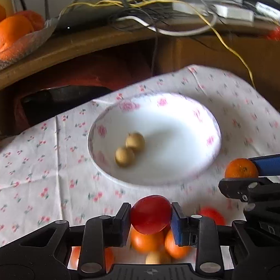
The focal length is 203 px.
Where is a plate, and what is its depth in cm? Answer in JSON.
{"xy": [206, 162], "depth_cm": 23.8}
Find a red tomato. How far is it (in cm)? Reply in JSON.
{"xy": [151, 216], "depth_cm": 13.6}
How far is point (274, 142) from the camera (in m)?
0.286
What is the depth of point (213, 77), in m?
0.380
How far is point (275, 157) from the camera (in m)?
0.150
